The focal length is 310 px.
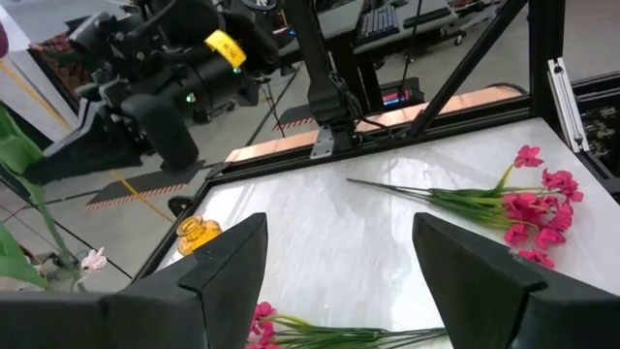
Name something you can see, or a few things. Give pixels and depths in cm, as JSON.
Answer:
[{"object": "yellow vase", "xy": [198, 233], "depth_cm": 50.2}]

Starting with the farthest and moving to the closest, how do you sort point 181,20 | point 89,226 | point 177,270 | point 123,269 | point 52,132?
point 52,132 > point 89,226 > point 123,269 > point 181,20 > point 177,270

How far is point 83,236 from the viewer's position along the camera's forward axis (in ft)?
9.49

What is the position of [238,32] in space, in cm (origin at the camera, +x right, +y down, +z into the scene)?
(-7.7, -15.2, 32.8)

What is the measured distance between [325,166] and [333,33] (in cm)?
67.0

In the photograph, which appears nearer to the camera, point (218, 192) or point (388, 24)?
point (218, 192)

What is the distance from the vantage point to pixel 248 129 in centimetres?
357.2

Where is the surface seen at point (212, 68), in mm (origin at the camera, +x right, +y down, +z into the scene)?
(-94, -102, 294)

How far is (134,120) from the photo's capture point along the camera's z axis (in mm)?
249

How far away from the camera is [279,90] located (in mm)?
4197

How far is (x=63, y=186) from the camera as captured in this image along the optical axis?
4391 millimetres

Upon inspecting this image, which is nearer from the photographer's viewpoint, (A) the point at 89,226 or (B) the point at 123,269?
(B) the point at 123,269

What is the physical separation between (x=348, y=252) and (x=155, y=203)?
2891 mm

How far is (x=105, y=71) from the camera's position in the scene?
0.821 feet

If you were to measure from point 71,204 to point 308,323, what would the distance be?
14.596ft

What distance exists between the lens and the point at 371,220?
0.51 m

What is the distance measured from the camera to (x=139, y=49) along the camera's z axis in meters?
0.26

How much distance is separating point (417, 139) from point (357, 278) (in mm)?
334
